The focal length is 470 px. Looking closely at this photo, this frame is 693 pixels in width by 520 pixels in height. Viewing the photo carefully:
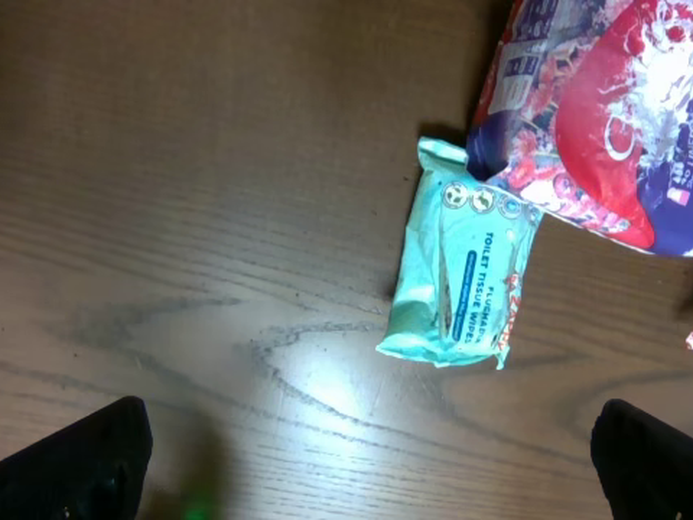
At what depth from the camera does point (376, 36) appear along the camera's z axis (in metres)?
0.250

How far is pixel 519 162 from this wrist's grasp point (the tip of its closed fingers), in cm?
14.5

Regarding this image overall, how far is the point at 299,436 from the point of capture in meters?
0.311

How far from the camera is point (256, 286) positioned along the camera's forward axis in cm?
28.5

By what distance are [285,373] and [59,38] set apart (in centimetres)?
22.3

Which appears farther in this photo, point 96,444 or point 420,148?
point 420,148

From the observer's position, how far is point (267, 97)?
0.257m

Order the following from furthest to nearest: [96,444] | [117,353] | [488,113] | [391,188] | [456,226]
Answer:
[117,353] → [391,188] → [456,226] → [488,113] → [96,444]

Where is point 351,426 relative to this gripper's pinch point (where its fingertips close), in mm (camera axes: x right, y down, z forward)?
(0, 76, 215)

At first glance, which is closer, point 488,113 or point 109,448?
point 109,448

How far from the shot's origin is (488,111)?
218 millimetres

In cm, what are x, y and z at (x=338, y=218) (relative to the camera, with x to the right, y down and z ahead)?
(-0.4, -2.4, 27.4)

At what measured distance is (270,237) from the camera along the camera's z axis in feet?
0.909

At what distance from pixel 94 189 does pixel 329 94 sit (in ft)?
0.468

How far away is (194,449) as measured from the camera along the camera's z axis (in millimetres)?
313

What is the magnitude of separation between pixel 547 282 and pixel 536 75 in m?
0.135

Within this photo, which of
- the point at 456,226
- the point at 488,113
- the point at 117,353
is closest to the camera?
the point at 488,113

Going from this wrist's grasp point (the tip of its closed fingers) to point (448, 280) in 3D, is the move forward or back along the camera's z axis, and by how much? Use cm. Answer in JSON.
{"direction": "forward", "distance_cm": 15.4}

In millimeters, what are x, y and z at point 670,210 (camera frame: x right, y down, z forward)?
(150, -23, 208)

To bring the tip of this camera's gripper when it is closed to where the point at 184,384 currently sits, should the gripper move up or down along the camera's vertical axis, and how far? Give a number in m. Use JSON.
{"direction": "down", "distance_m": 0.045}

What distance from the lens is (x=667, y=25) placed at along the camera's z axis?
191mm

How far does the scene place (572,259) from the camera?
28.1 centimetres

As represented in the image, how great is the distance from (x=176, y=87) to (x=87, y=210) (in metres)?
0.087

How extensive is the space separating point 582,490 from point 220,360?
0.269 meters

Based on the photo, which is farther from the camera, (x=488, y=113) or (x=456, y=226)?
(x=456, y=226)

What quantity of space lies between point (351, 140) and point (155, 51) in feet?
0.371

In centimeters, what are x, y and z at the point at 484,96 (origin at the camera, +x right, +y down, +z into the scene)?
(7.0, -8.3, 23.3)
